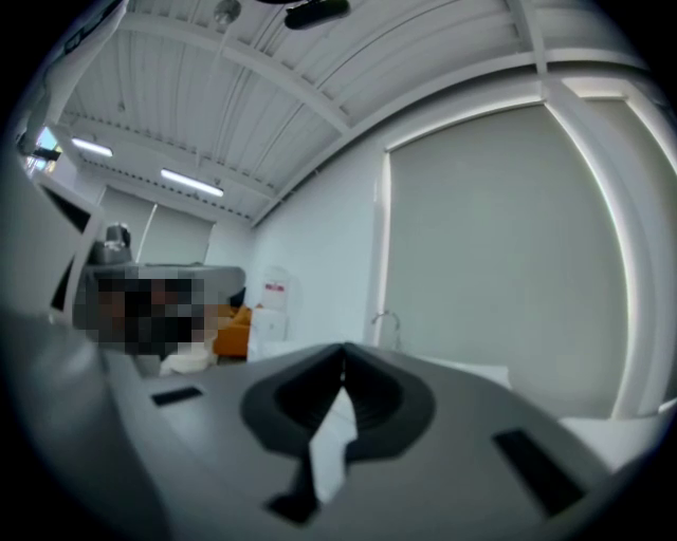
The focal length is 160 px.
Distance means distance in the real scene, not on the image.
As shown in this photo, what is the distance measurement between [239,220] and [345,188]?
12.141 ft

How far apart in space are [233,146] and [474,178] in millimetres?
2773

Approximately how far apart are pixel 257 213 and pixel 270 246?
1.636 m

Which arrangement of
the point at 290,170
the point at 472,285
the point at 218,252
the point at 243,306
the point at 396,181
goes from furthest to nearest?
the point at 218,252 → the point at 243,306 → the point at 290,170 → the point at 396,181 → the point at 472,285

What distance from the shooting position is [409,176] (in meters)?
1.137

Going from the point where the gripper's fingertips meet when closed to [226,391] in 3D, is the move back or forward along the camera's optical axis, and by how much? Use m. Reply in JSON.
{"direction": "back", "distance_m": 0.063}

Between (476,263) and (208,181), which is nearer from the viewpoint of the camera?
(476,263)

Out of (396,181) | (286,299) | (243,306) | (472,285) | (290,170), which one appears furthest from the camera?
(243,306)

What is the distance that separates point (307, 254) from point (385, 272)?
872 mm

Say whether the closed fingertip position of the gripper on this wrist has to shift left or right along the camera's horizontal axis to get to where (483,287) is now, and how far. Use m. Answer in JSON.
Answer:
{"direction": "right", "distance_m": 0.744}

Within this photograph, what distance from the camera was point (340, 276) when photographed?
120.2 cm

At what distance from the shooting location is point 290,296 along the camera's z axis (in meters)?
1.695

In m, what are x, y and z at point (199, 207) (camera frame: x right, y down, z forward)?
(-3.597, -1.467, 3.092)

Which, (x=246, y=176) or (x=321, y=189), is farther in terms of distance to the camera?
(x=246, y=176)

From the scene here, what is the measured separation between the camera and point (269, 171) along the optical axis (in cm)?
221.0

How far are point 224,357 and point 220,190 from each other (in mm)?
2639

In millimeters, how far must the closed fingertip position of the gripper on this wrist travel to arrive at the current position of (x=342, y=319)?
1024

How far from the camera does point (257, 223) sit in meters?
3.952

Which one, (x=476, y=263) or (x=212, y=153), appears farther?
(x=212, y=153)

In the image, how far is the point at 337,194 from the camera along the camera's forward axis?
1.507 m

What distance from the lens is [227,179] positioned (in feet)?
6.897

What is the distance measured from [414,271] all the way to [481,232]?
0.466 meters

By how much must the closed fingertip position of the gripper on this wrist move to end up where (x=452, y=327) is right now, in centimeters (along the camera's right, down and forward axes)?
(60.8, 28.2, 62.7)

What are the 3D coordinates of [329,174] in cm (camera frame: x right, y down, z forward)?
(-14.8, -109.3, 176.0)

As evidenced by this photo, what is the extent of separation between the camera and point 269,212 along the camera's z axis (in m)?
3.451

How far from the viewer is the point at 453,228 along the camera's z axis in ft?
2.759

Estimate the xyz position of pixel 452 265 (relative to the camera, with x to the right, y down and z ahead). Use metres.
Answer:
(0.634, 0.001, 0.809)
